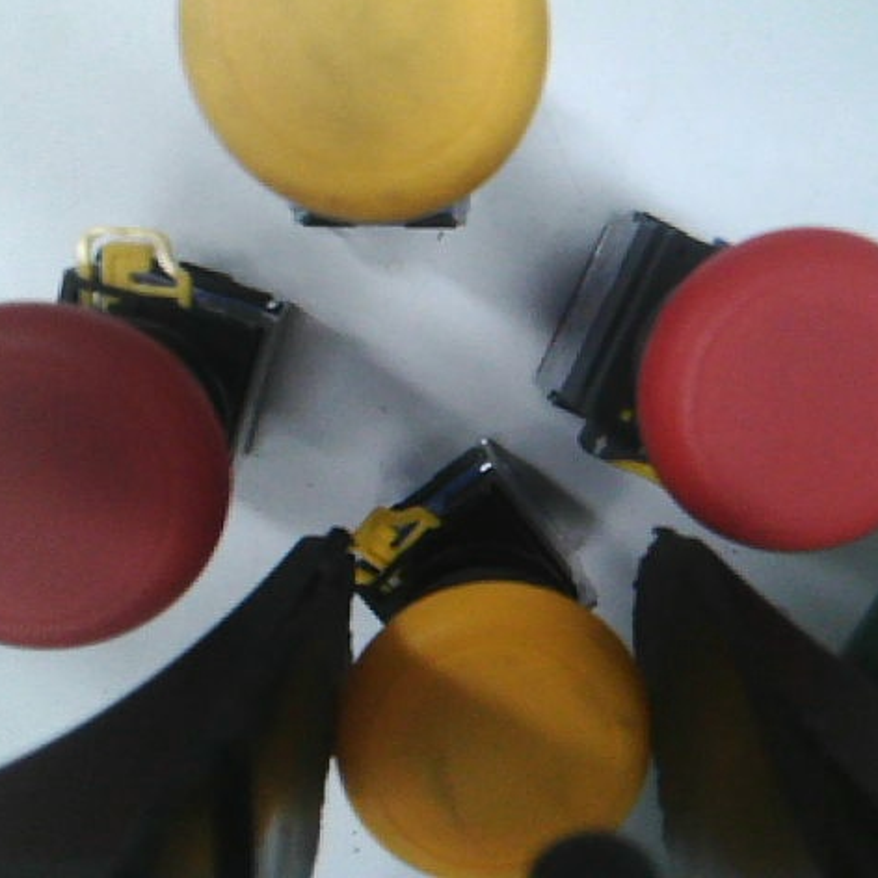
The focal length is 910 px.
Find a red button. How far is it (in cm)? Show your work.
Position in the image: (800, 376)
Edge pixels: (799, 229), (799, 549)
Apparent size = 549 - 229 = 320 px
Physical size ≈ 3.8 cm
Distance from the camera = focal length * physical size / apparent size = 910 * 3.8 / 320 = 10.8 cm
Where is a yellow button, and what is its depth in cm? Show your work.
Position in the image: (493, 728)
Edge pixels: (341, 729), (646, 729)
Apparent size = 646 - 341 = 305 px
Physical size ≈ 3.6 cm
Distance from the camera = focal length * physical size / apparent size = 910 * 3.6 / 305 = 10.7 cm
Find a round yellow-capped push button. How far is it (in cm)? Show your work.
Position in the image: (374, 101)
Edge pixels: (201, 104), (534, 104)
Apparent size = 534 - 201 = 333 px
Physical size ≈ 3.5 cm
Distance from the camera = focal length * physical size / apparent size = 910 * 3.5 / 333 = 9.6 cm
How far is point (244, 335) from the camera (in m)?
0.136
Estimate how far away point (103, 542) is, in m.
0.098
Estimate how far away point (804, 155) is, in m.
0.178
